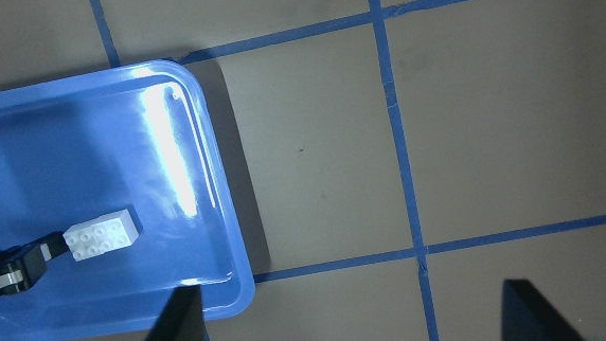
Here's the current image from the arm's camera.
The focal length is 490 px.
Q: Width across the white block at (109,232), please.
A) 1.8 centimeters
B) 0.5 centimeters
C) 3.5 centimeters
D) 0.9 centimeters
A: C)
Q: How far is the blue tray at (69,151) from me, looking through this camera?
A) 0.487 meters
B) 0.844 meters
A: A)
